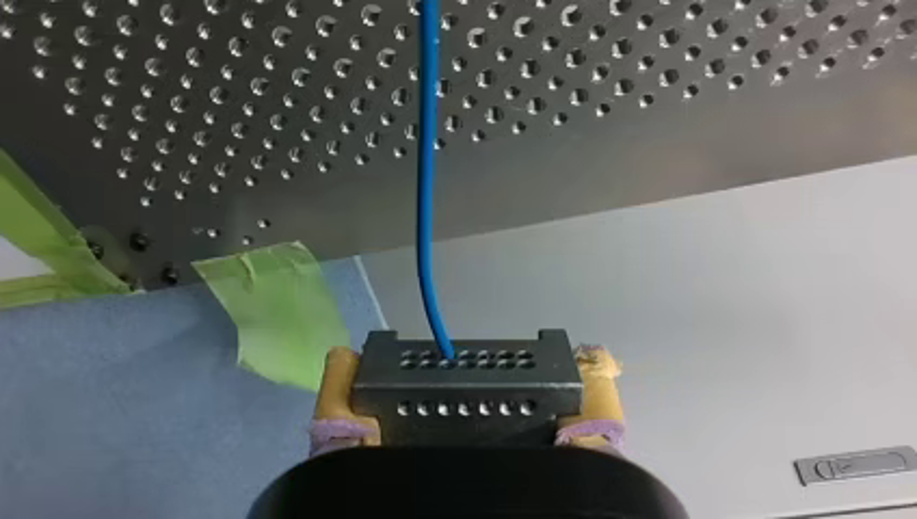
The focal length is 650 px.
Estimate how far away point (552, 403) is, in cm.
11.5
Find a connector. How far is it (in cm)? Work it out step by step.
Pixel: (466, 379)
Edges: (351, 389), (580, 386)
Apparent span = sqrt((580 - 351)^2 + (389 - 386)^2) = 229 px
True span: about 4.0 cm
Distance = focal length * true span / apparent span = 650 * 4.0 / 229 = 11.4 cm
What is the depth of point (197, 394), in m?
0.501
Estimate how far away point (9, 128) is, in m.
0.311
